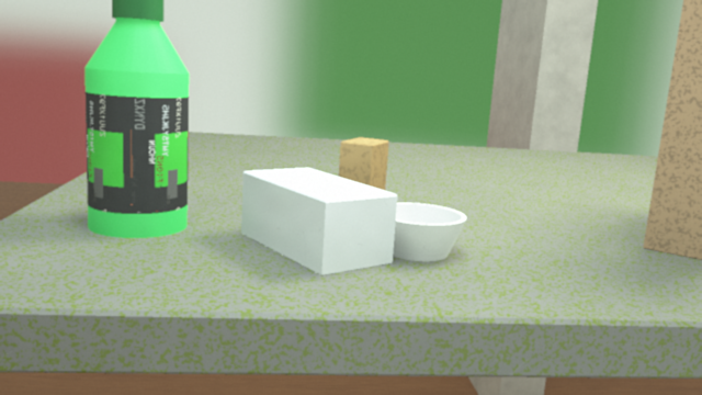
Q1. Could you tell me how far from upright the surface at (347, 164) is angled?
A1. roughly 0 deg

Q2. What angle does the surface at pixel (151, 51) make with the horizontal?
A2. roughly 58 deg

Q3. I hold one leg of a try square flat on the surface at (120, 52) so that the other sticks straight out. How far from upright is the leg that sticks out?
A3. roughly 58 deg

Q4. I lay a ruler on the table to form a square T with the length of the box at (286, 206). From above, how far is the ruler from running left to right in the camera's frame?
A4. roughly 38 deg

